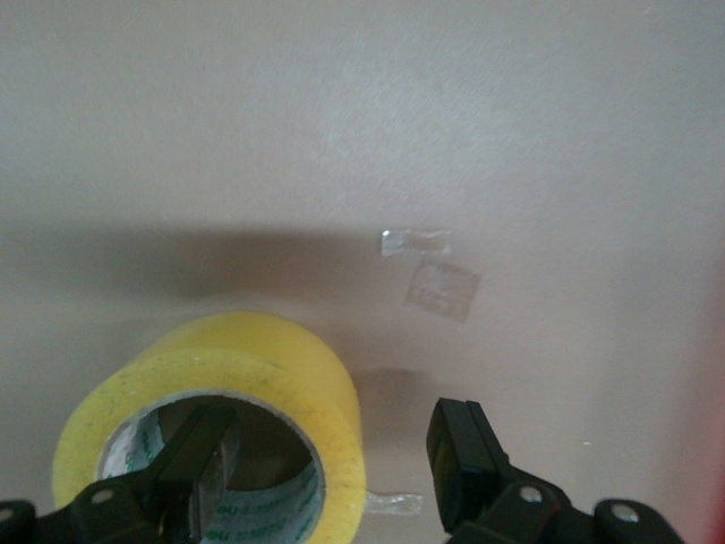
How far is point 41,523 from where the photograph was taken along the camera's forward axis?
9.4 centimetres

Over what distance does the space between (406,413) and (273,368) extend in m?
0.090

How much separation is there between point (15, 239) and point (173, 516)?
0.145 m

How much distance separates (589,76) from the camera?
183 millimetres

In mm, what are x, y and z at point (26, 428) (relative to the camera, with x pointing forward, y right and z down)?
(197, -154, 70)

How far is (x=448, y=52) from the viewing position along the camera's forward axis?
0.585 ft

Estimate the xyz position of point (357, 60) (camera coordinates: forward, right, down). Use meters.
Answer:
(0.177, -0.003, -0.086)

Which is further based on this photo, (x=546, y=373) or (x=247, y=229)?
(x=546, y=373)

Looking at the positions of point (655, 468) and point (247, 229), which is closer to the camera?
point (247, 229)

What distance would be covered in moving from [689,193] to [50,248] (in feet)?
0.919

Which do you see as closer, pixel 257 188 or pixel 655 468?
pixel 257 188

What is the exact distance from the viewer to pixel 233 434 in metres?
0.138

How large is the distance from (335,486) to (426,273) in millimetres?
94

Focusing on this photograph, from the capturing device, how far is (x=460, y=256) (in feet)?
0.638

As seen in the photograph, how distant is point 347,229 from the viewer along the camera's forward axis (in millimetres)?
189

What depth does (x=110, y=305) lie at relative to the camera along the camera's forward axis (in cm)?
18.9

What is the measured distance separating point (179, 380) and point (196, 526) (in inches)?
1.72

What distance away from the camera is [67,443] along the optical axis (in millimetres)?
139

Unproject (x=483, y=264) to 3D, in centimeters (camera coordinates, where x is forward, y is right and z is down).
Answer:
(19.6, 5.3, -0.4)

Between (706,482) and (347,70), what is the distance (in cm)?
26.7

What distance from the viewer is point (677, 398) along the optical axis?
21.4 cm
